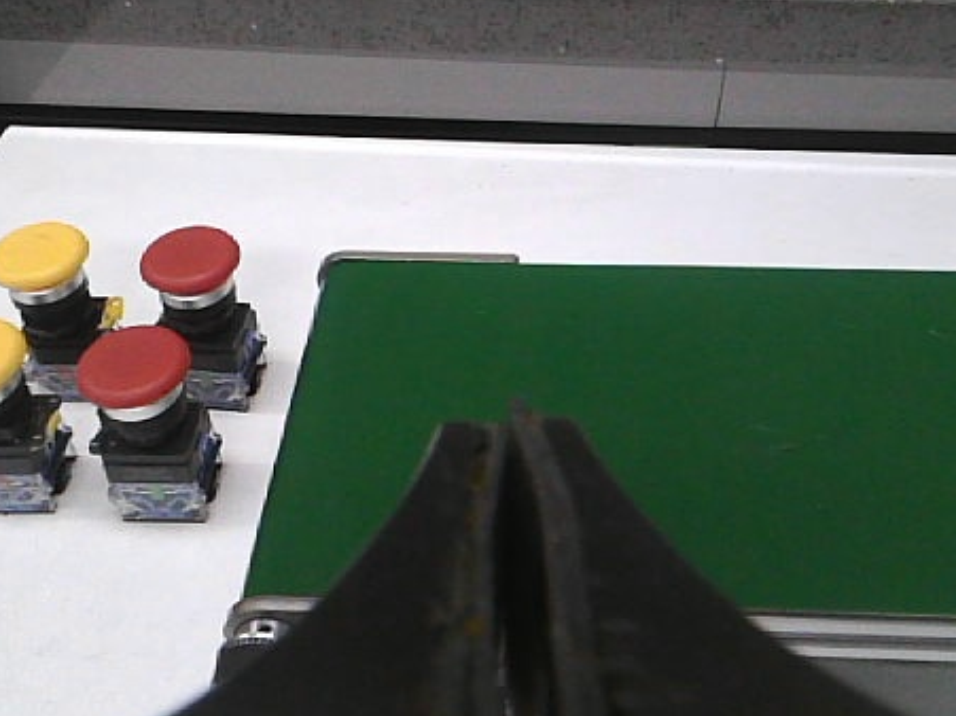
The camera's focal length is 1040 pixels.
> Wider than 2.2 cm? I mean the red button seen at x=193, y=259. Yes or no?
Yes
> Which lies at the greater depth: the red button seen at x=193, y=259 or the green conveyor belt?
The red button
